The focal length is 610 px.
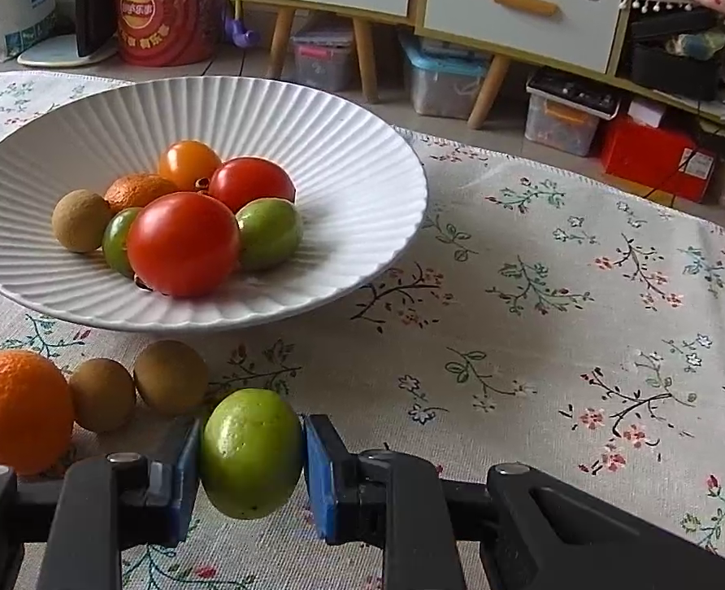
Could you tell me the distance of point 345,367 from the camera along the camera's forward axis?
0.755 feet

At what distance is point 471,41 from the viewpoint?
105.8 cm

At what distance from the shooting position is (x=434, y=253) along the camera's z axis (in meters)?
0.29

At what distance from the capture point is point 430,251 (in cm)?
29.5

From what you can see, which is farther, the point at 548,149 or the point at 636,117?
the point at 548,149

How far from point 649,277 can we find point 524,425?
142 millimetres

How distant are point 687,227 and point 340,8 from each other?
36.40 inches

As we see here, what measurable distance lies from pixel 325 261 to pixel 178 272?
5.9cm

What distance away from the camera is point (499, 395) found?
0.23 metres

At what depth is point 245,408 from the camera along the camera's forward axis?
4.96 inches

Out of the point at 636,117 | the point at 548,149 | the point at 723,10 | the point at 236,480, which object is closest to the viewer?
the point at 236,480

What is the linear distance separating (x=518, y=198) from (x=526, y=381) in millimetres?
138

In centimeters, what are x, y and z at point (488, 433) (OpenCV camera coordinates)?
(4.7, 5.0, 21.7)

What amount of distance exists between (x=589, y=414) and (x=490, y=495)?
155 millimetres

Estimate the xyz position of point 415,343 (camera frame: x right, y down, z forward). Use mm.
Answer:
(22, 20, 248)

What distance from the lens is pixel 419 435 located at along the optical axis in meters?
0.21

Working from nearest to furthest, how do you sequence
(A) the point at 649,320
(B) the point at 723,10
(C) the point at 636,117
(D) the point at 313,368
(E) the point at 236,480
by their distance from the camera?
(E) the point at 236,480 < (D) the point at 313,368 < (A) the point at 649,320 < (B) the point at 723,10 < (C) the point at 636,117

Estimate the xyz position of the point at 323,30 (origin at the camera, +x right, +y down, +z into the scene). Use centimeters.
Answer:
(-6.5, -55.3, 118.8)

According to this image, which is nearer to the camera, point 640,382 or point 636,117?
point 640,382

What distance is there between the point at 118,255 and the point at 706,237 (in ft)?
1.12

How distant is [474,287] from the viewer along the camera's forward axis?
28.1cm

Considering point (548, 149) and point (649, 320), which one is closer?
point (649, 320)

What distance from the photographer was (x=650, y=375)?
0.827ft
